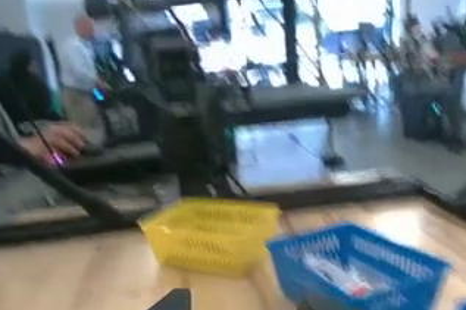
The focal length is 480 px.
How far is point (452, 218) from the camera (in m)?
0.68
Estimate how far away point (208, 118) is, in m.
0.57
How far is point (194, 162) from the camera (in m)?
0.73
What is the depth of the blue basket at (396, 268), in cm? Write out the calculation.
Real size ≈ 16.1 cm
Edges: (268, 247), (435, 295)
Size in pixels = √((435 − 268)² + (295 − 247)²) = 174 px
Distance = focal length × real size ÷ size in pixels = 480 × 16.1 ÷ 174 = 44.4 cm
